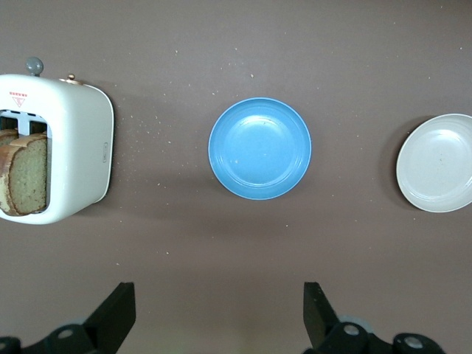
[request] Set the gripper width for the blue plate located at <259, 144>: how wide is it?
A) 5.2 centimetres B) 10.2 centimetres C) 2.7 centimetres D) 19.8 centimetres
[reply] D
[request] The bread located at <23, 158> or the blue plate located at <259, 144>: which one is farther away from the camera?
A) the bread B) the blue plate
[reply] B
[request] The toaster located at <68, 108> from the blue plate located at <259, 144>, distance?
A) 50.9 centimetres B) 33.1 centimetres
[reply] B
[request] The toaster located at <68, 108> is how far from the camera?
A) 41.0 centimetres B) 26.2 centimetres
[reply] A
